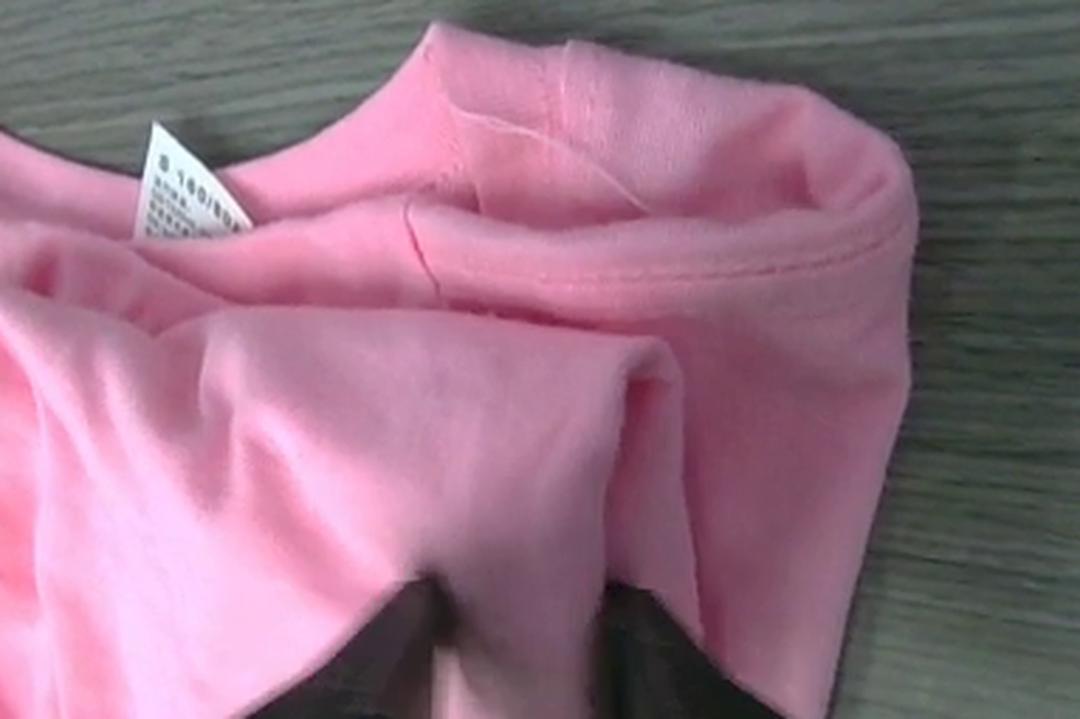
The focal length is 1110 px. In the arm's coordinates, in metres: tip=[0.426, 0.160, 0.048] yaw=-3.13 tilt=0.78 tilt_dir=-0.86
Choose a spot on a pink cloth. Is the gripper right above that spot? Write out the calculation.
Pink cloth: pixel (554, 328)
Going straight down, the gripper lands at: (522, 608)
Offset right in the picture ≈ -0.002 m
Offset up in the picture ≈ 0.036 m
Picture right, in the arm's axes = (cos(yaw), sin(yaw)) = (cos(-3.13), sin(-3.13)) = (-1.000, -0.012)
Picture up, in the arm's axes = (-sin(yaw), cos(yaw)) = (0.012, -1.000)
Move = offset right × picture right + offset up × picture up = -0.002 × (-1.000, -0.012) + 0.036 × (0.012, -1.000) = (0.002, -0.036) m
Goal = tip + move = (0.426, 0.160) + (0.002, -0.036) = (0.428, 0.124) m
Length of the move = √(0.002² + (-0.036)²) = 0.036 m
Lined up (within 0.02 m)? 0.036 ≥ 0.02, so no
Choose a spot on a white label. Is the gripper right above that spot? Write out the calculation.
White label: pixel (184, 201)
Going straight down, the gripper lands at: (522, 608)
Offset right in the picture ≈ -0.086 m
Offset up in the picture ≈ 0.049 m
Picture right, in the arm's axes = (cos(yaw), sin(yaw)) = (cos(-3.13), sin(-3.13)) = (-1.000, -0.012)
Picture up, in the arm's axes = (-sin(yaw), cos(yaw)) = (0.012, -1.000)
Move = offset right × picture right + offset up × picture up = -0.086 × (-1.000, -0.012) + 0.049 × (0.012, -1.000) = (0.087, -0.048) m
Goal = tip + move = (0.426, 0.160) + (0.087, -0.048) = (0.513, 0.112) m
Length of the move = √(0.087² + (-0.048)²) = 0.099 m
Lined up (within 0.02 m)? 0.099 ≥ 0.02, so no
